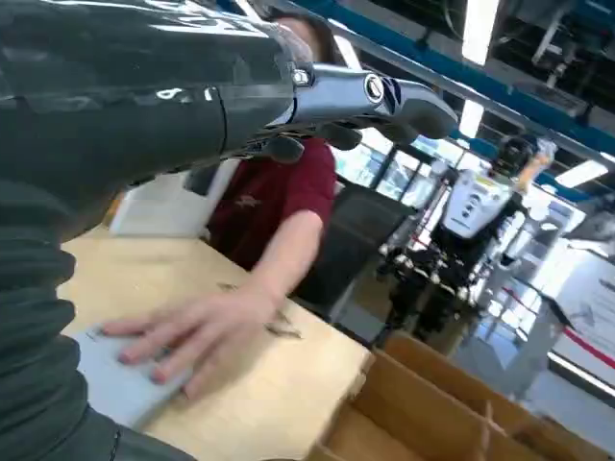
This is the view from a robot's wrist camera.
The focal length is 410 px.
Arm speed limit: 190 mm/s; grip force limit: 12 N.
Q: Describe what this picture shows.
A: A shiny dark robot hand reaches over a light wooden table where a person in a dark red shirt has a hand on a flat pale object, with a cardboard box nearby and another robot in the background.
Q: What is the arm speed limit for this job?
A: The arm speed limit is 190 mm/s.
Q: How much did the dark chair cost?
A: Can't tell from the photo.
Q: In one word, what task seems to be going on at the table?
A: Handover
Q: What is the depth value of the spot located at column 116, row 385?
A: 30.6 centimeters.
